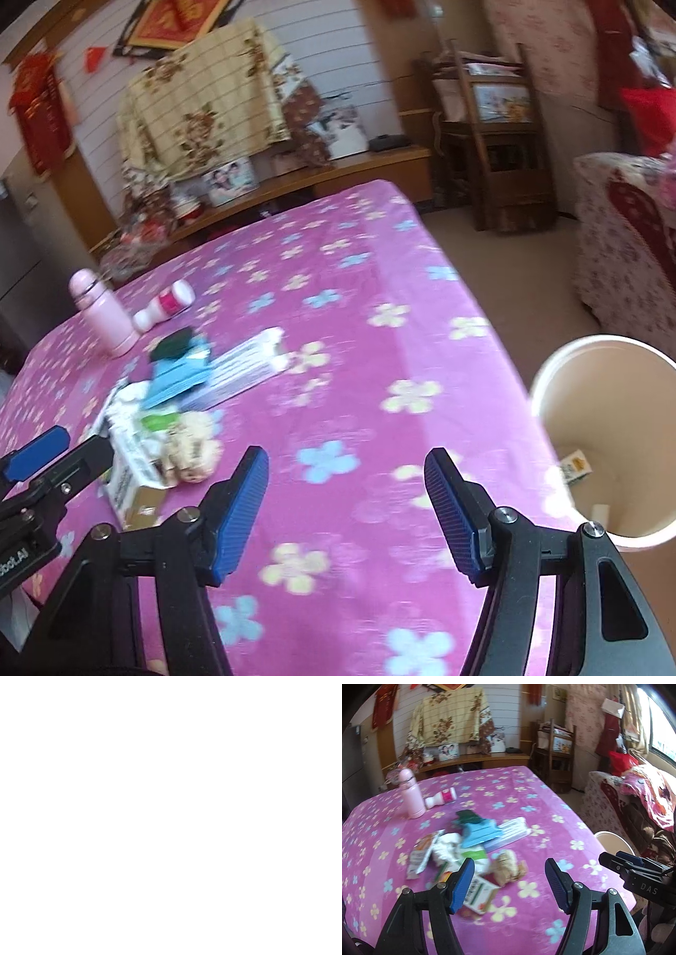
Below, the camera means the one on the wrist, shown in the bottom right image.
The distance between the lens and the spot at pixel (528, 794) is 47 cm.
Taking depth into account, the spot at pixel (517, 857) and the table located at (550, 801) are 27 cm apart.
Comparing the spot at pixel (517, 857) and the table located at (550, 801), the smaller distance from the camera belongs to the spot at pixel (517, 857).
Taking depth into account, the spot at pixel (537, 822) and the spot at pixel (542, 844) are 8 cm apart.
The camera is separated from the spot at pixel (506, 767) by 74 cm.
